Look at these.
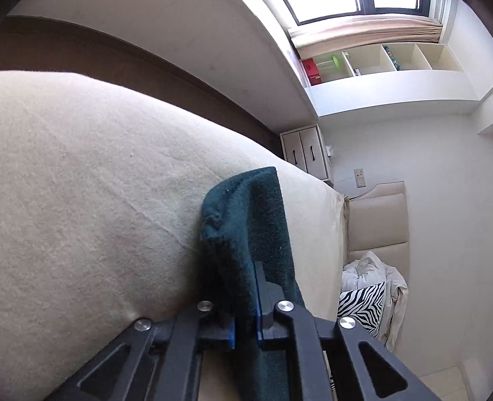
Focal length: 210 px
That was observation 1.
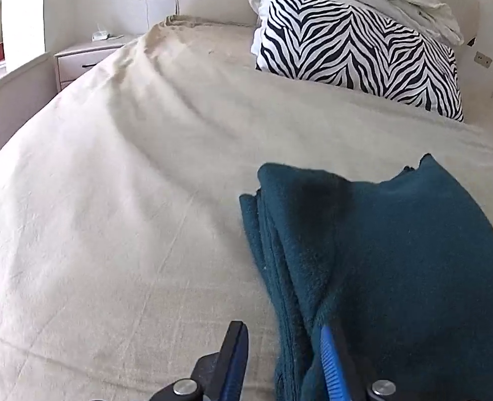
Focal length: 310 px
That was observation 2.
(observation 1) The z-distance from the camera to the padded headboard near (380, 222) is 145.6 cm.
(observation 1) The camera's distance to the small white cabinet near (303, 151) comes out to 155.7 cm.
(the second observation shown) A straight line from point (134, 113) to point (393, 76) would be 62.7 cm long.
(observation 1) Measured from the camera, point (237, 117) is 122.9 cm away.
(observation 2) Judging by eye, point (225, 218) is 26.1 cm from the camera.
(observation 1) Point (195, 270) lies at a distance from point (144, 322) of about 3.6 cm.
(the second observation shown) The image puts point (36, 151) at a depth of 33.1 cm.
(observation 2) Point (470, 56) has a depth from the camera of 166.3 cm.
